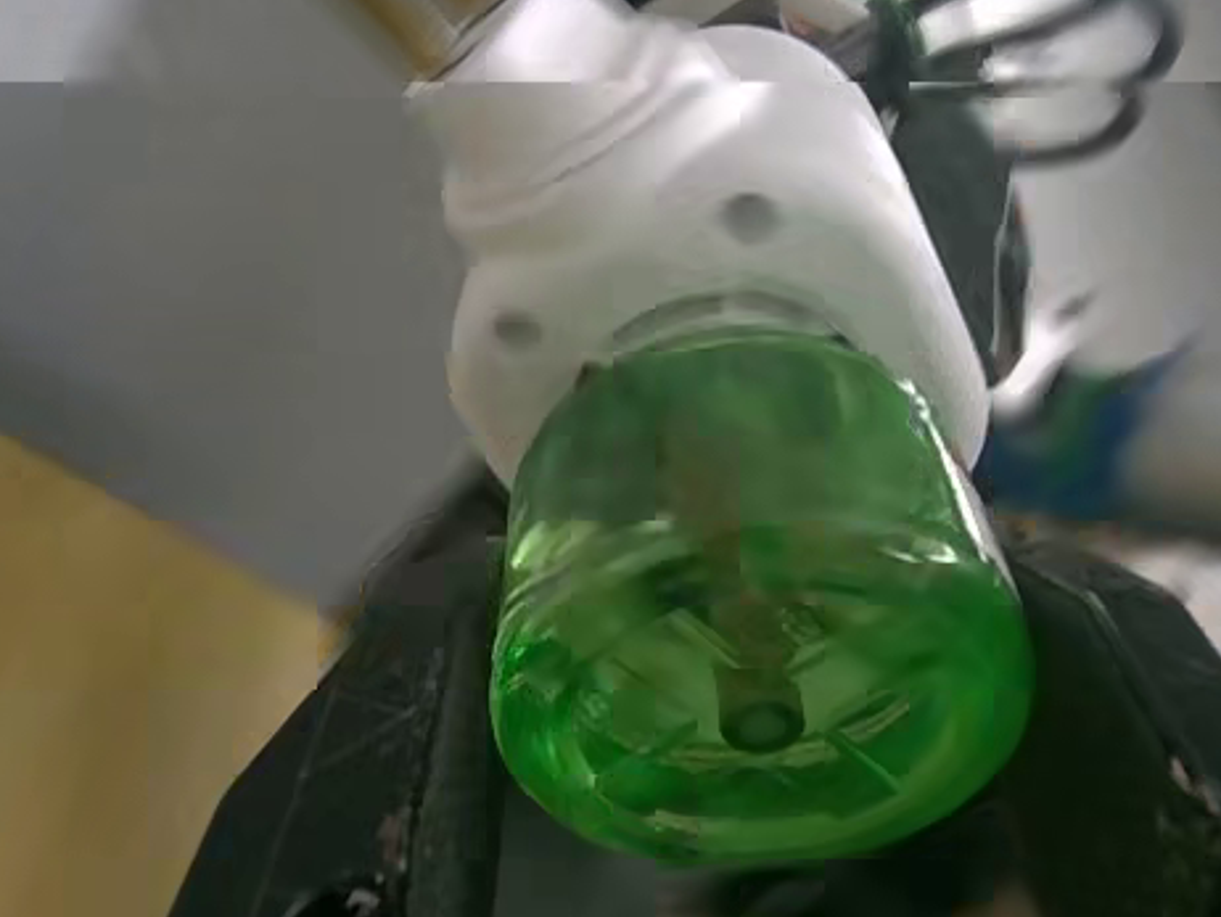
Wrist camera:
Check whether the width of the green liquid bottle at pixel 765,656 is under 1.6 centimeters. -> No
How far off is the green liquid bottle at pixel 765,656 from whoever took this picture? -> Approximately 0.078 meters
